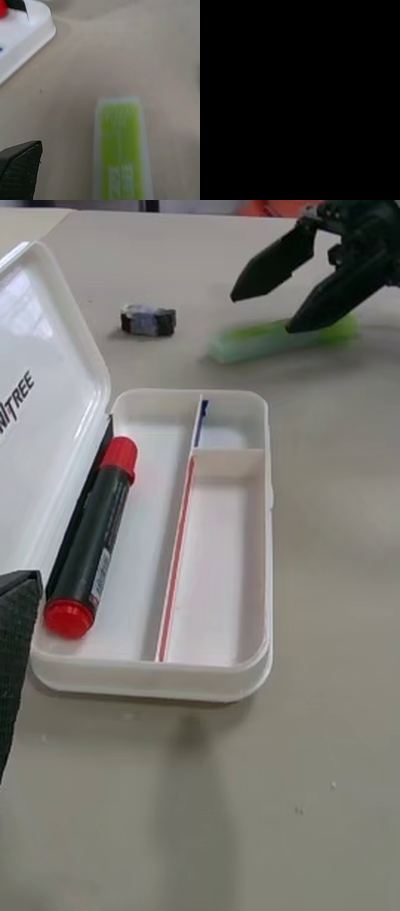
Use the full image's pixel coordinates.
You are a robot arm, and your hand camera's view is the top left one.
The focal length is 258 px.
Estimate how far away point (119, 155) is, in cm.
10.4
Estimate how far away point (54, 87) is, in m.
0.15
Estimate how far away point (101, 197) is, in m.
0.09
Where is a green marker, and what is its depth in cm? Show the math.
Pixel: (122, 186)
Opposite edges: (92, 188), (152, 188)
Span in the image = 152 − 92 = 60 px
Real span ≈ 2.3 cm
Depth = focal length × real span / span in the image = 258 × 2.3 / 60 = 9.9 cm
